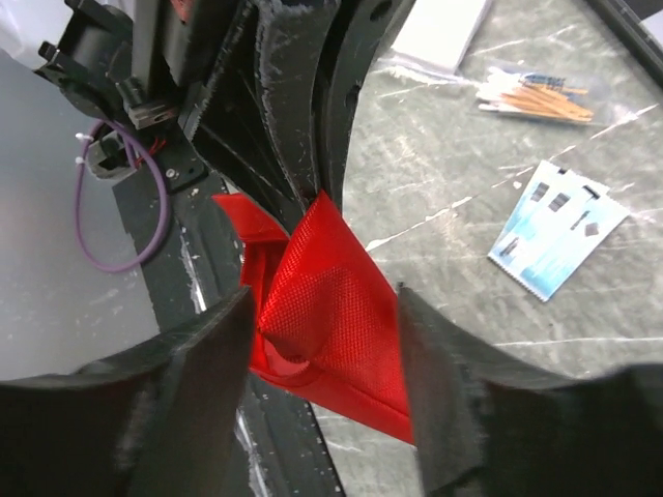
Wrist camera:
Tell me which of pixel [164, 203] and pixel [460, 468] is more distant from the lens.
Out of pixel [164, 203] and pixel [460, 468], the one further from the camera is pixel [164, 203].
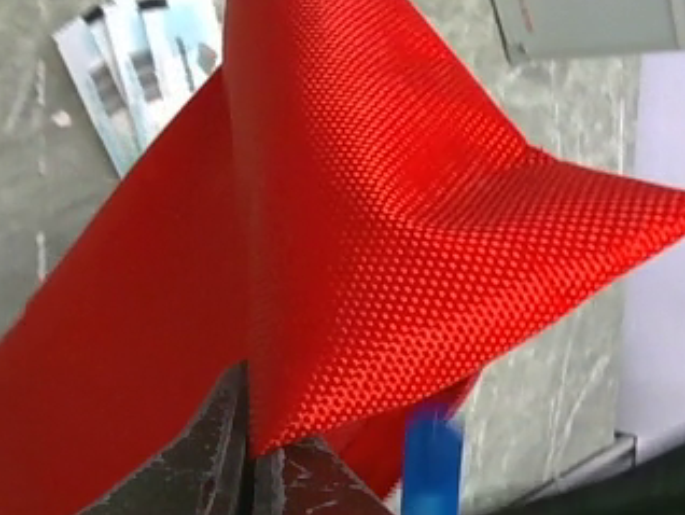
Tell me which of pixel [384, 354] and pixel [642, 9] is more distant from the lens.
Out of pixel [384, 354] and pixel [642, 9], the one further from the camera is pixel [642, 9].
